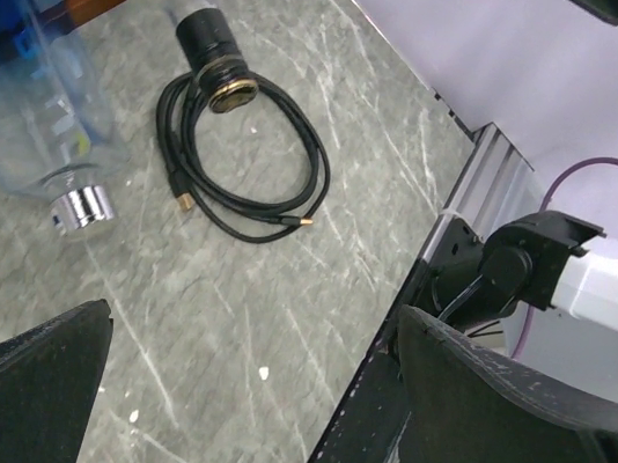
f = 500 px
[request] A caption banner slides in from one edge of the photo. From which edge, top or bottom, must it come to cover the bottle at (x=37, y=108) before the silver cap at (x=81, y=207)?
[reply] Top.
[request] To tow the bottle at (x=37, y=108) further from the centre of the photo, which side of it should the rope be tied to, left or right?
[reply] Left.
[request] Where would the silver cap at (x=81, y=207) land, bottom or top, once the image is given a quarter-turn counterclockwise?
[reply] Bottom.
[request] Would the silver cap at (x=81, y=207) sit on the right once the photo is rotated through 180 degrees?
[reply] Yes.
